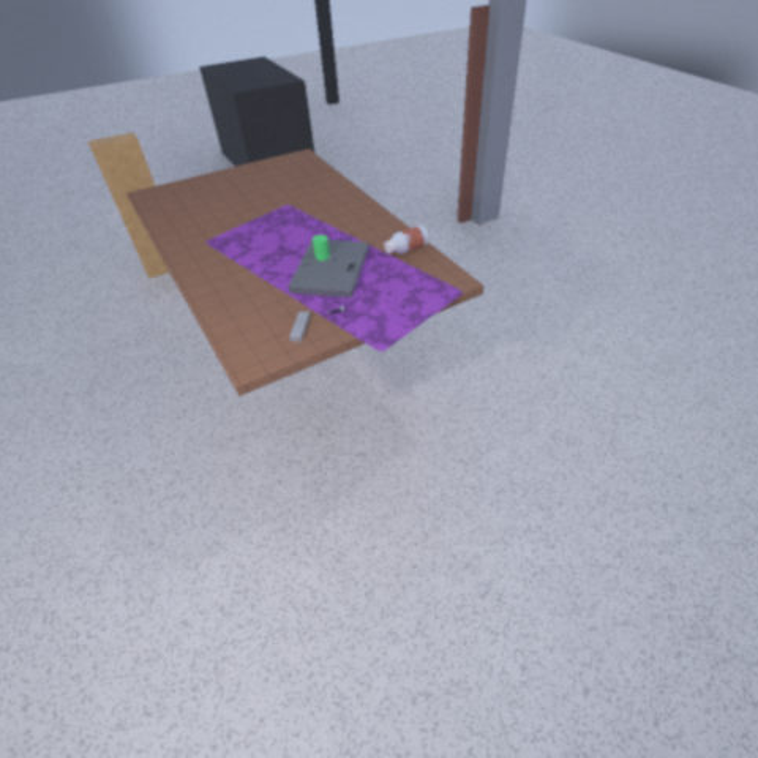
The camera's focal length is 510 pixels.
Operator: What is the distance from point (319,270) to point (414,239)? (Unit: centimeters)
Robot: Around 26 cm
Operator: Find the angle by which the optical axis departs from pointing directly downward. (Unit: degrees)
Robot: Around 44 deg
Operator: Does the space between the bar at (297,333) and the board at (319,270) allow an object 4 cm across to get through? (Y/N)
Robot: Y
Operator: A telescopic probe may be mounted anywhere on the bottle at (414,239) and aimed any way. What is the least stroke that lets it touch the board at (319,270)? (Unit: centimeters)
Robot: Around 5 cm
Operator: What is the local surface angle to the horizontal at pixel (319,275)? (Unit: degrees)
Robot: Around 0 deg
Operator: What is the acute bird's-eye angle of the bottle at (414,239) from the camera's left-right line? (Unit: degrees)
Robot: Around 32 deg
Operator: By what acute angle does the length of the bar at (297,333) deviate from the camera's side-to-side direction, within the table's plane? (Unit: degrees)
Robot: Around 82 deg
